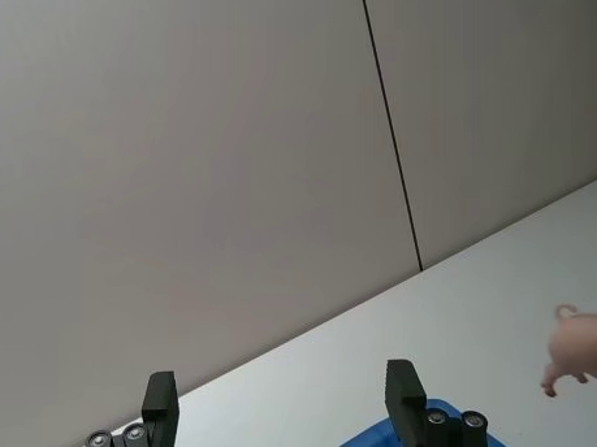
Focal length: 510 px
(1) From the camera, how far is the point at (412,38)? Reply in plain English.
Solution: The point at (412,38) lies at roughly 0.642 m from the camera.
(2) The point at (464,166) or the point at (66,57), farther from camera? Reply in plain English.
Solution: Seen from the camera, of the point at (464,166) and the point at (66,57) the further one is the point at (464,166).
(3) Depth reading at the point at (323,367)? Reply in plain English.
Solution: The point at (323,367) lies at roughly 0.575 m from the camera.
(4) From this vantage point, how far off is the point at (215,72)? Reply in plain English.
Solution: Looking through the camera, the point at (215,72) is about 0.534 m away.
